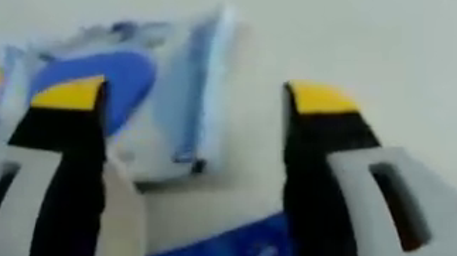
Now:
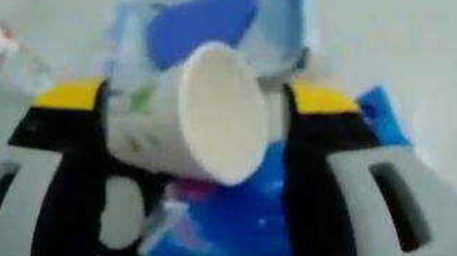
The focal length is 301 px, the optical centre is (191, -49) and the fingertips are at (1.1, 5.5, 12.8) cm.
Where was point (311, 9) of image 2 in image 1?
[217, 99]
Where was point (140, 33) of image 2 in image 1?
[24, 87]
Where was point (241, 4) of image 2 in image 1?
[135, 74]
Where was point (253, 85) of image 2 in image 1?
[131, 189]
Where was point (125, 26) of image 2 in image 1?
[11, 74]
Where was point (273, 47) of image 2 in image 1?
[165, 140]
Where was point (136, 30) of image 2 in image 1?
[21, 82]
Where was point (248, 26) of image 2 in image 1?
[138, 104]
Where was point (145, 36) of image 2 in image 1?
[28, 91]
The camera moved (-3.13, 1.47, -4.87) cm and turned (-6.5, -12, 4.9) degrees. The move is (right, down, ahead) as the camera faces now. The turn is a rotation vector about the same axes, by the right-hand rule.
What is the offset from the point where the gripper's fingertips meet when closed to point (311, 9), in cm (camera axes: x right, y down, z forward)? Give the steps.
Same point in image 1: (217, 99)
Lens distortion: too large to triangulate
Depth by eye ≈ 17.4 cm
Right of the camera ≈ 7.5 cm
Down from the camera ≈ 3.6 cm
From the fingertips = (right, down, depth) - fingertips = (7.5, 3.6, 17.4) - (1.1, 5.5, 12.8) = (6.4, -1.9, 4.6) cm
Between the fingers? no
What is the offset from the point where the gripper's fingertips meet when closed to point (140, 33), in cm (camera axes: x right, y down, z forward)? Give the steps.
Same point in image 1: (24, 87)
Lens distortion: too large to triangulate
Depth by eye ≈ 29.1 cm
Right of the camera ≈ -5.0 cm
Down from the camera ≈ 8.2 cm
From the fingertips = (right, down, depth) - fingertips = (-5.0, 8.2, 29.1) - (1.1, 5.5, 12.8) = (-6.1, 2.7, 16.3) cm
Between the fingers? no
